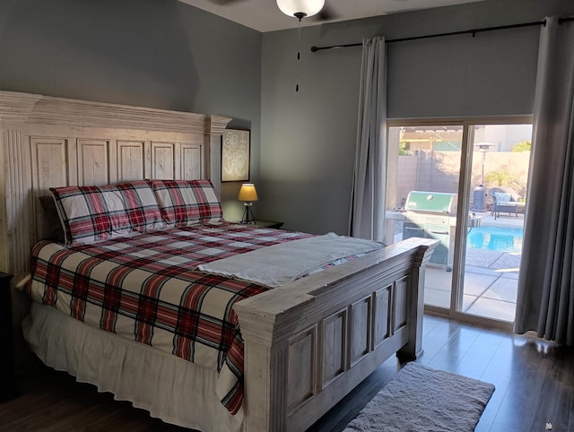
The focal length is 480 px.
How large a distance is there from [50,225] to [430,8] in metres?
3.46

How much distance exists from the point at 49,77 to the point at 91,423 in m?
2.23

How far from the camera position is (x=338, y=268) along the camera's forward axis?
2.55 m

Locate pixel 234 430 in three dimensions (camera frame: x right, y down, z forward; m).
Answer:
(-0.23, 0.93, 2.06)

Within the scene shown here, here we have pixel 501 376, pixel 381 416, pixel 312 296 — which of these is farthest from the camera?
pixel 501 376

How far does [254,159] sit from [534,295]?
117 inches

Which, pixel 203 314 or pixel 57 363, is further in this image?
pixel 57 363

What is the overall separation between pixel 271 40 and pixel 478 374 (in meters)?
3.71

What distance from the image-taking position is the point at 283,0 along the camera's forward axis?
279 centimetres

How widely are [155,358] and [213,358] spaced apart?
48 centimetres

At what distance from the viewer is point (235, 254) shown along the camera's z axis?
286cm

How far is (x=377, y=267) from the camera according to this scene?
2.71 metres

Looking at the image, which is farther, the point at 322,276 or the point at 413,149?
the point at 413,149

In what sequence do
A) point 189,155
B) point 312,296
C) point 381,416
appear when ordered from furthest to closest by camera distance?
1. point 189,155
2. point 381,416
3. point 312,296

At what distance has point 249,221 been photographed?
16.1ft

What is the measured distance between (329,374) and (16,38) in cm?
280

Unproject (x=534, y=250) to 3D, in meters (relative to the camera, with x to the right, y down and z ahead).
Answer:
(1.96, 0.27, 3.78)

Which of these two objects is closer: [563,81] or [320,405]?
[320,405]

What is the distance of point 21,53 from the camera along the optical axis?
307 centimetres

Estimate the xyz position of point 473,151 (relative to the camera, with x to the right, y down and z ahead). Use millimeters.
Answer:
(1603, -552, 4121)

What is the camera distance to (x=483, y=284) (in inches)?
166

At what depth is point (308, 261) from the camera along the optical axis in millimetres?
2678

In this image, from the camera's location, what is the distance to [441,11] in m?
4.04
